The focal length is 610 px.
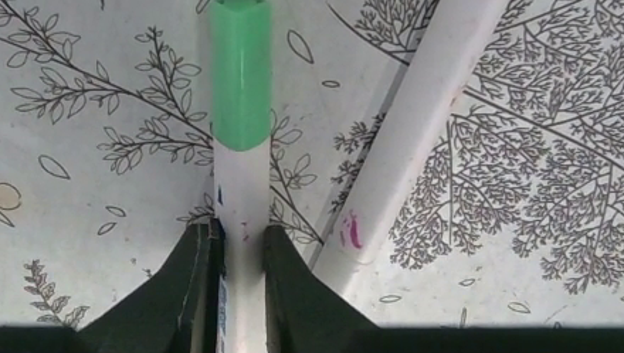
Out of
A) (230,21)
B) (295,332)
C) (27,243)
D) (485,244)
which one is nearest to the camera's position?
(295,332)

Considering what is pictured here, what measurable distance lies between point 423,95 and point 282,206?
43 millimetres

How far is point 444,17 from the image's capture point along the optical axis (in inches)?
5.02

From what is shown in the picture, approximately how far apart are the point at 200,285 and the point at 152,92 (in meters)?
0.051

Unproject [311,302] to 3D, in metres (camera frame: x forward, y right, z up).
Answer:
(0.093, 0.000, -0.019)

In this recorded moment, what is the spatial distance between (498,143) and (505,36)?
0.088ft

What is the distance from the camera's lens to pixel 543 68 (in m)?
0.145

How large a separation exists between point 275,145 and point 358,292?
0.049m

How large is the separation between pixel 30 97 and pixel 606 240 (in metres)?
0.151

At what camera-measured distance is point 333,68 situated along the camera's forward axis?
0.136 metres

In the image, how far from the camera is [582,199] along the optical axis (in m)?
0.165

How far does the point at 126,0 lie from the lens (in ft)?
0.398

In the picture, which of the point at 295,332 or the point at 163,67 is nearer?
the point at 295,332

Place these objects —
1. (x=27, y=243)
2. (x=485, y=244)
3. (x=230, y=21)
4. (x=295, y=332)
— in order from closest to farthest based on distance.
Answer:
1. (x=295, y=332)
2. (x=230, y=21)
3. (x=27, y=243)
4. (x=485, y=244)

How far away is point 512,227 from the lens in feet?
0.542

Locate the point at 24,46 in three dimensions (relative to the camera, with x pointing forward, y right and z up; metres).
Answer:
(0.122, -0.060, 0.027)

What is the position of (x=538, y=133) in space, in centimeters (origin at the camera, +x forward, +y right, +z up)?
(15.3, 5.4, 1.0)

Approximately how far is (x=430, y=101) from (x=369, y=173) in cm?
2.2

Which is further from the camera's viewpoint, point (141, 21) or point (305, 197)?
point (305, 197)

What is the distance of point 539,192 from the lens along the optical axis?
0.161m

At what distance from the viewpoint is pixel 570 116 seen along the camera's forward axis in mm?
152

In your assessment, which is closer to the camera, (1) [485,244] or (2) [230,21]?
(2) [230,21]

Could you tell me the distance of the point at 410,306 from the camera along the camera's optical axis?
17.2 centimetres
